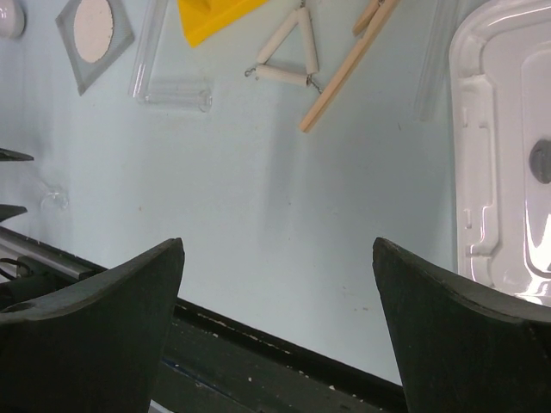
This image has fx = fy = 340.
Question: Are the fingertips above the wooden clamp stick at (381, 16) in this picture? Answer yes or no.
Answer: No.

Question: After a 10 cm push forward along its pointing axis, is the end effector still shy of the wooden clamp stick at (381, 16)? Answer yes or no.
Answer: Yes.

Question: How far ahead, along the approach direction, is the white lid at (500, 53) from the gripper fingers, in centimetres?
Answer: About 14.3 cm.

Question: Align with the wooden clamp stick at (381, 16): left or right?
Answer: Right, that's it.

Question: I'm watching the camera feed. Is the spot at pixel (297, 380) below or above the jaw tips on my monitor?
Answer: The spot at pixel (297, 380) appears below the jaw tips in the photo.

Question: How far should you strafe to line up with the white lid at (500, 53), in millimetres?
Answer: Should be 151 mm right.

